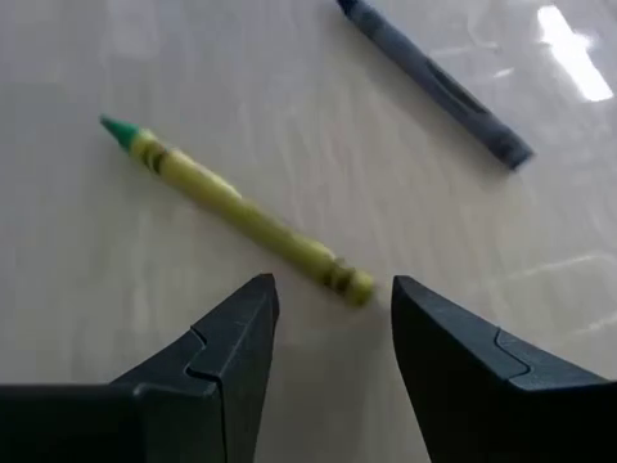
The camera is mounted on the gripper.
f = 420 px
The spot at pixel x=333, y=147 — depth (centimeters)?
12.6 centimeters

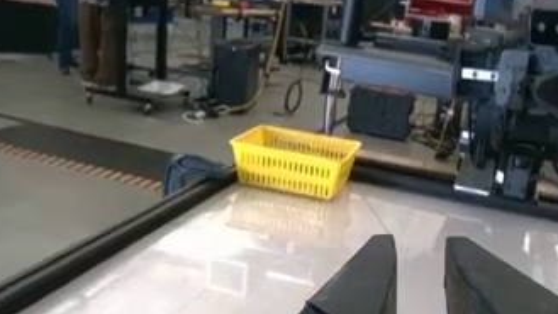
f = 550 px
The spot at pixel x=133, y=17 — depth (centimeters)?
456.2 centimeters

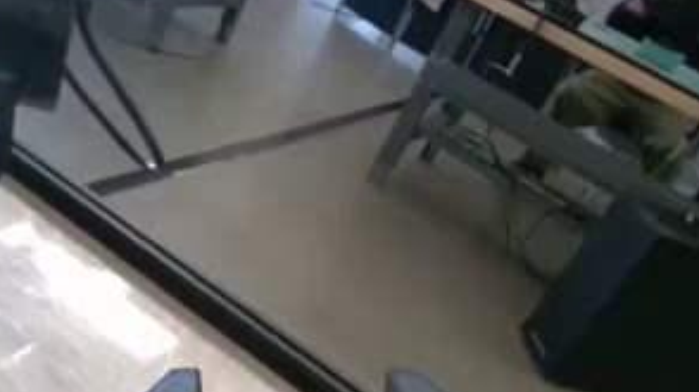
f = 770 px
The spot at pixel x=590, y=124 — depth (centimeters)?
324.7 centimeters

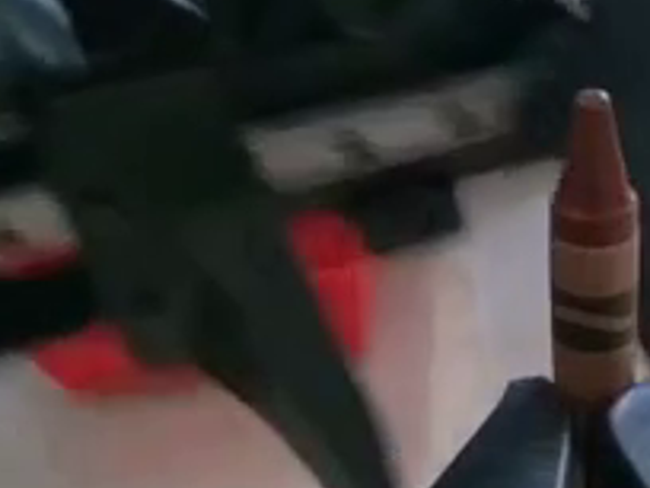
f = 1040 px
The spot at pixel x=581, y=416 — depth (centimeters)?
9.4 centimeters

